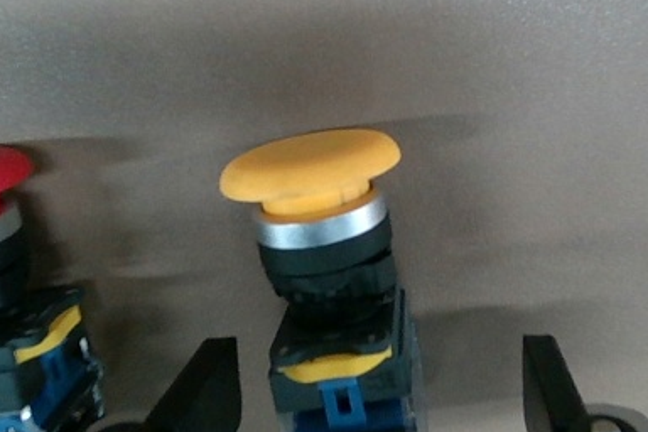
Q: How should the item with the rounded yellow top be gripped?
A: Hold it by the sides of its dark body so that the yellow top isn't pressed.
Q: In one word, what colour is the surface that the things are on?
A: Grey
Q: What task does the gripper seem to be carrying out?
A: Picking up a push button
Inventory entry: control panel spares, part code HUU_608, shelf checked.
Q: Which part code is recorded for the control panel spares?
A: HUU_608
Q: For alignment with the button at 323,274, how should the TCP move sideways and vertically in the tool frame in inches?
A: 0.4 to the left, 1.1 up
